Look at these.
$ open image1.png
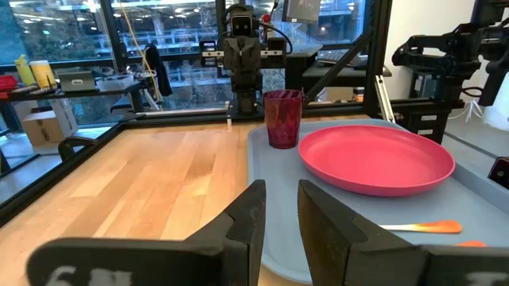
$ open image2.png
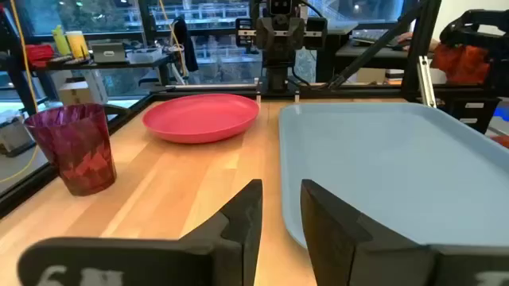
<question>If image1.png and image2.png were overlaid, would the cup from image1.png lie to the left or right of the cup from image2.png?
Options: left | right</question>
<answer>right</answer>
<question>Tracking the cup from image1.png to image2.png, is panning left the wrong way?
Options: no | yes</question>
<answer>no</answer>
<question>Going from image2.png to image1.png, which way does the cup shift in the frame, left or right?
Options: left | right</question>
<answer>right</answer>
